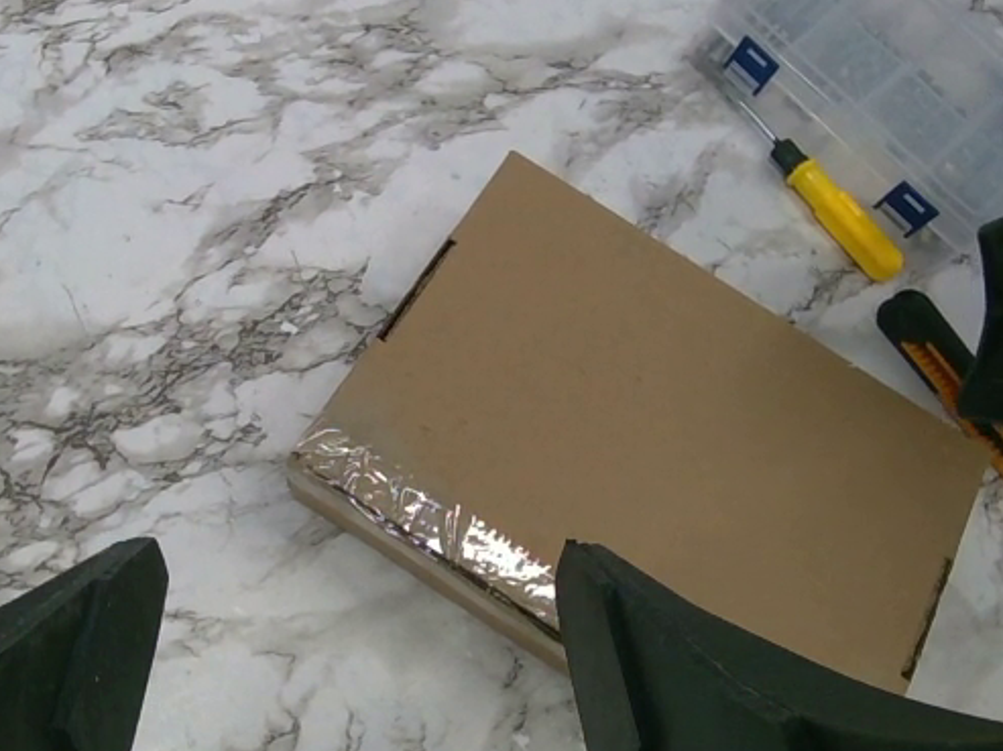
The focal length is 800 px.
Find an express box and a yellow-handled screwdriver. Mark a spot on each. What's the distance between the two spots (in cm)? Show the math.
Express box: at (654, 401), depth: about 34.1 cm
Yellow-handled screwdriver: at (837, 208), depth: about 45.1 cm
Offset in the image plane: about 18.5 cm
Depth offset = 45.1 - 34.1 = 11.0 cm
Total distance = sqrt(offset in the image plane^2 + depth offset^2) = sqrt(18.5^2 + 11.0^2) = 21.5 cm
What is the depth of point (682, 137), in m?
0.468
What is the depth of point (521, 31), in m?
0.474
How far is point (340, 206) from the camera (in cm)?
42.0
